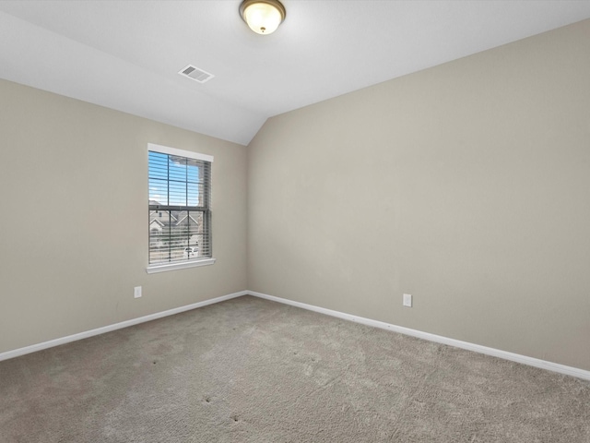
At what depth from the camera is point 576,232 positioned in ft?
7.50

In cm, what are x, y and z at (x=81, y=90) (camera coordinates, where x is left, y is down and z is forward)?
(211, -129, 290)

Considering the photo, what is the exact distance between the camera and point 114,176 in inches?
128

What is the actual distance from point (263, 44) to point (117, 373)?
297 centimetres

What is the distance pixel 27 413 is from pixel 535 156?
4.12 meters

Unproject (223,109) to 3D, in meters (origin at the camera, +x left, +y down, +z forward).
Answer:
(0.94, -1.47, 3.84)

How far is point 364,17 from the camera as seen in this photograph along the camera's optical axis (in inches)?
86.1

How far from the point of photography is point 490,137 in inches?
104

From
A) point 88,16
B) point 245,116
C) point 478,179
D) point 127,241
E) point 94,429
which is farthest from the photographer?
point 245,116

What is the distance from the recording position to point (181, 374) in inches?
91.4

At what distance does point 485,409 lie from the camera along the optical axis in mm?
1892

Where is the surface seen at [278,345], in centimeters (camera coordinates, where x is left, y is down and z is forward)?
(16, 121, 286)

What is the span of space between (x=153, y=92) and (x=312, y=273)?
2.86m

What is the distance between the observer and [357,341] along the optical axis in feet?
9.65

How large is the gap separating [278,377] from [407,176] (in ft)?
7.54

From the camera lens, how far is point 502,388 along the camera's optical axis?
6.97ft

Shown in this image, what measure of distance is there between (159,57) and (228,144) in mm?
1728

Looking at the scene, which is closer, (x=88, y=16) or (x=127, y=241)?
(x=88, y=16)

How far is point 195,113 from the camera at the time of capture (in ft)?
12.2

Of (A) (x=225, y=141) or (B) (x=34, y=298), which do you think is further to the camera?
(A) (x=225, y=141)

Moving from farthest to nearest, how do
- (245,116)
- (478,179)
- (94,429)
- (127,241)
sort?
(245,116)
(127,241)
(478,179)
(94,429)

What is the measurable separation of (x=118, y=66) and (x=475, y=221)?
145 inches

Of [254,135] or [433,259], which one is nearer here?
[433,259]
